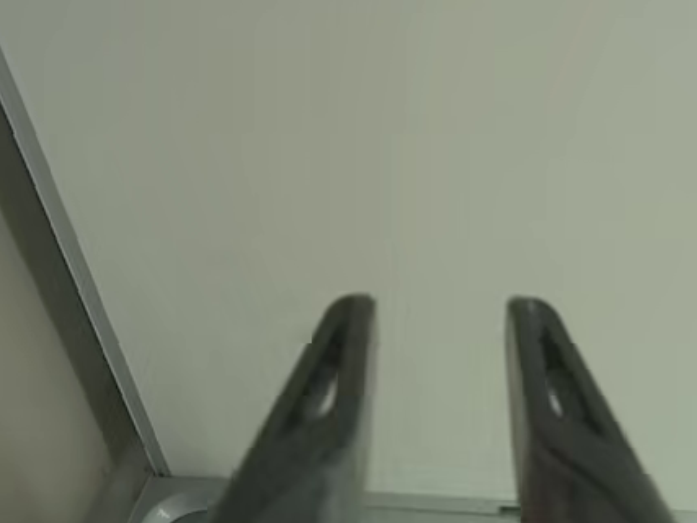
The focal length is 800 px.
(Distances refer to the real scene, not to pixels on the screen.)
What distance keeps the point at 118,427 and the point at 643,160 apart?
69.3 centimetres

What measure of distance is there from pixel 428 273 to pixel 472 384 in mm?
142

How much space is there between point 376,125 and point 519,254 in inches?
6.50

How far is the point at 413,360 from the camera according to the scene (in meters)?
0.768

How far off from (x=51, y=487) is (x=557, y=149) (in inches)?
24.63

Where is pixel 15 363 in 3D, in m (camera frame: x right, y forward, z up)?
(-0.318, 0.797, -0.098)

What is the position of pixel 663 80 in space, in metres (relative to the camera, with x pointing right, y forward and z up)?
(0.226, 0.549, 0.129)

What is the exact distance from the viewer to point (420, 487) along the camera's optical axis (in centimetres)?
88.3

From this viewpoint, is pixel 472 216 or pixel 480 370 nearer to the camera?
pixel 472 216

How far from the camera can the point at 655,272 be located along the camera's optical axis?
2.130 ft

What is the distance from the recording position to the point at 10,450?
2.590 feet

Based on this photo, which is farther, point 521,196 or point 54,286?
point 54,286

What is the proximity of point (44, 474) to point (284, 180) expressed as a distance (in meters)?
0.425

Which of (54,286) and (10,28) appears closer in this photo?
(10,28)

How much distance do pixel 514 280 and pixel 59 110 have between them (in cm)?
40.5

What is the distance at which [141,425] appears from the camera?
904 mm

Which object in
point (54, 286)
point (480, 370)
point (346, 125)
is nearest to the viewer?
point (346, 125)

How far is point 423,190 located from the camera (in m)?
0.648

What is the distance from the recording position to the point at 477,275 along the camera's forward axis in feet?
2.259

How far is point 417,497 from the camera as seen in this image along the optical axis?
0.896 m

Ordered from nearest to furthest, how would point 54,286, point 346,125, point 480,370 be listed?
point 346,125 → point 480,370 → point 54,286

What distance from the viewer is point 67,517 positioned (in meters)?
0.881

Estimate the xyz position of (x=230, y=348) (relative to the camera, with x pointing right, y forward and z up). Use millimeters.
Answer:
(-112, 804, -86)
